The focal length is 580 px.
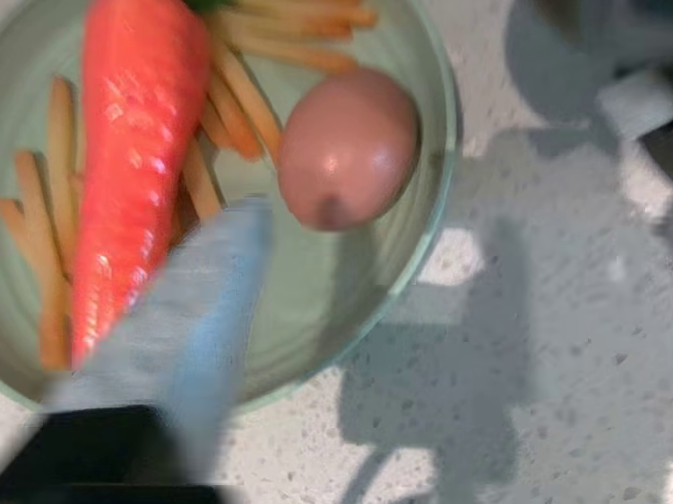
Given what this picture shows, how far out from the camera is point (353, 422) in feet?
0.658

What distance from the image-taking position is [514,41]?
219mm

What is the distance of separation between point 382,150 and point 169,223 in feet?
0.268

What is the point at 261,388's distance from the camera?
207mm

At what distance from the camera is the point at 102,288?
0.203 meters

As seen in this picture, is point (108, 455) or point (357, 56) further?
point (357, 56)

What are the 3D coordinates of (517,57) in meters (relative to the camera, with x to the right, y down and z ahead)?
(0.070, -0.076, 0.217)

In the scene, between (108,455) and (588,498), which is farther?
(588,498)

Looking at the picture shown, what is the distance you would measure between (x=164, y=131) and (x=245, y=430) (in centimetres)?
10.8

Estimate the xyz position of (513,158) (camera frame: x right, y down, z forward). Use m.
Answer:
(0.065, -0.035, 0.206)

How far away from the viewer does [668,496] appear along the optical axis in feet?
0.528

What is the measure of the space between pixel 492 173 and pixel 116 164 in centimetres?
13.0

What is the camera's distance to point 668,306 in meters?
0.175

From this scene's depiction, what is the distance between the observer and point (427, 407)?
192mm

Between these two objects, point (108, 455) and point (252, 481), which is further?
point (252, 481)

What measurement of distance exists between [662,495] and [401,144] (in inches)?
5.30

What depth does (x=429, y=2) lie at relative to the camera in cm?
23.5

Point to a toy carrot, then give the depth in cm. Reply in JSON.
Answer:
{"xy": [129, 137], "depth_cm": 20.5}
